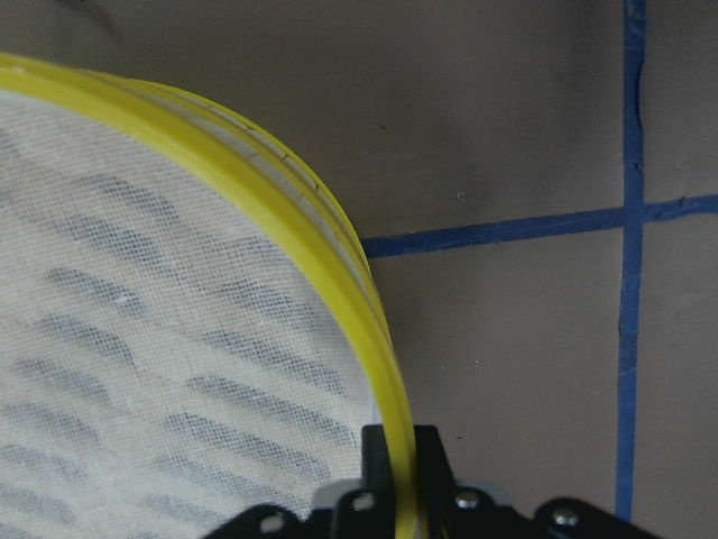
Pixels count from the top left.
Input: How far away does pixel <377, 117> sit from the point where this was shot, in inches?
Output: Its depth is about 9.2 in.
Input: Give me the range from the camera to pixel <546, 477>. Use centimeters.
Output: I'd estimate 28.8 cm.
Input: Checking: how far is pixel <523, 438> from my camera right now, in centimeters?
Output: 28.1 cm, roughly.
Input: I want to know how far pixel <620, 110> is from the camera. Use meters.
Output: Somewhere near 0.240 m.
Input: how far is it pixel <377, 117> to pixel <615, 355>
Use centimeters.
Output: 17.3 cm
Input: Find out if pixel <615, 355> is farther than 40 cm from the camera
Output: no
